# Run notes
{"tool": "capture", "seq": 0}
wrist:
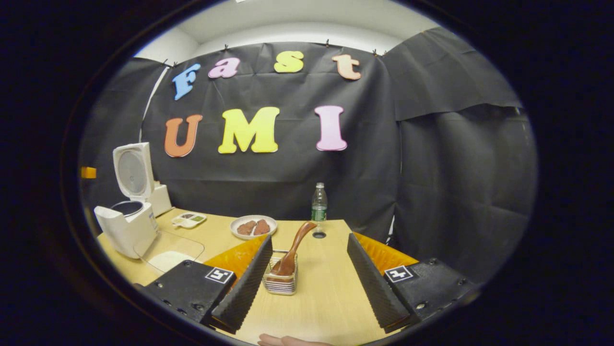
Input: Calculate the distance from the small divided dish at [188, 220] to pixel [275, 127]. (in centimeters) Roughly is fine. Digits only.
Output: 74
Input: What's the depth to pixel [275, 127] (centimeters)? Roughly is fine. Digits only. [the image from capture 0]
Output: 81
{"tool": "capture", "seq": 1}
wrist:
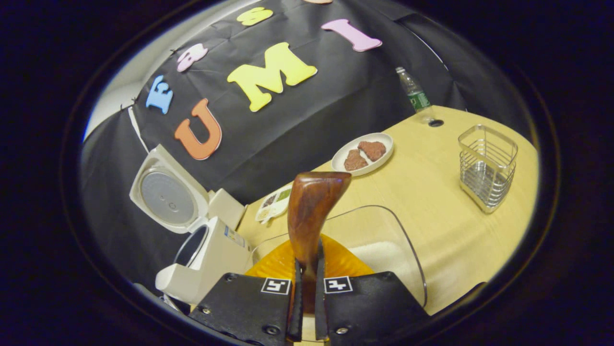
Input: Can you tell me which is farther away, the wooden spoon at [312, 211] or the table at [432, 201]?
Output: table
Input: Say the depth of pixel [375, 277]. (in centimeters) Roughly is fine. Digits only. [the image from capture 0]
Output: 7
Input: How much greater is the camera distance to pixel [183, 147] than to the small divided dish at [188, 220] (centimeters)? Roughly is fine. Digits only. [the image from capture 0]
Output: 13
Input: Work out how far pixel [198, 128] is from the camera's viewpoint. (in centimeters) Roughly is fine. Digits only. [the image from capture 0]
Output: 71
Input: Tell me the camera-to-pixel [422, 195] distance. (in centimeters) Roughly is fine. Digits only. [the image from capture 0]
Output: 65
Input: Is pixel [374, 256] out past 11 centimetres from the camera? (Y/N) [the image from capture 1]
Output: Y
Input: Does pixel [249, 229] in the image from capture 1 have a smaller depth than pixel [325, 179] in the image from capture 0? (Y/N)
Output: Y
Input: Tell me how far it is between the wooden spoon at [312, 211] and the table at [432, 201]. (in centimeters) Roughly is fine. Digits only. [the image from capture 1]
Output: 25
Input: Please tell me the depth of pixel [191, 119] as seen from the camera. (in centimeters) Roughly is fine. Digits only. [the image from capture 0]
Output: 69
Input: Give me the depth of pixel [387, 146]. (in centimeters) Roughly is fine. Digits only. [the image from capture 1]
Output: 43
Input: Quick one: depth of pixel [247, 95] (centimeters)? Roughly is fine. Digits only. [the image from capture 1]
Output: 57
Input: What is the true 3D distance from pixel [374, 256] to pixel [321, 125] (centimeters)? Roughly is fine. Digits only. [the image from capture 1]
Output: 59
